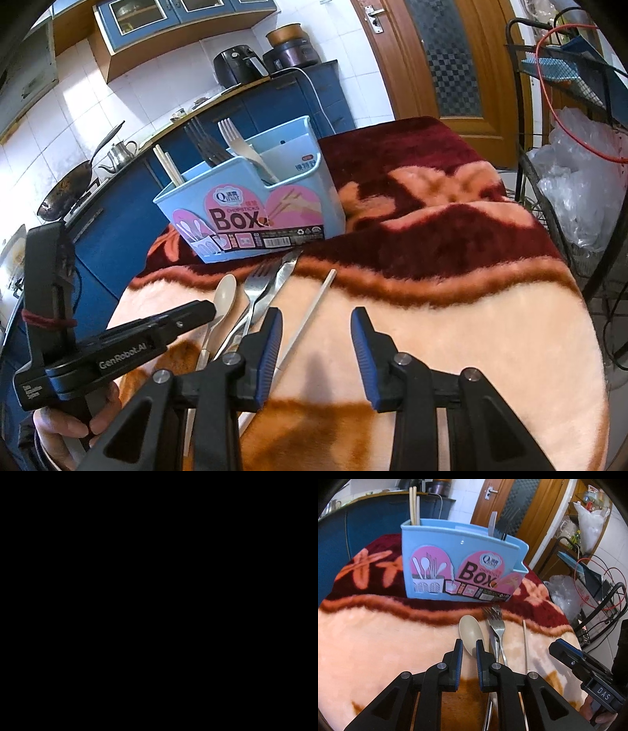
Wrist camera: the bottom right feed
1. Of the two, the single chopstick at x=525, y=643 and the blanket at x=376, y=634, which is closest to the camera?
The blanket, by the look of it.
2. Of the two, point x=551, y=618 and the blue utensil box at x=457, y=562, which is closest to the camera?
The blue utensil box at x=457, y=562, by the look of it.
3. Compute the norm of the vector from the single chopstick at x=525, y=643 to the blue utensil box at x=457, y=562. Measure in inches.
I'd say 5.8 inches.
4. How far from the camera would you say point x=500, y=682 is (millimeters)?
The depth is 65 millimeters.
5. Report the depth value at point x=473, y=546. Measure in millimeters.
Approximately 117 millimeters.
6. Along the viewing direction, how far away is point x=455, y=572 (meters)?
0.142 meters, roughly.
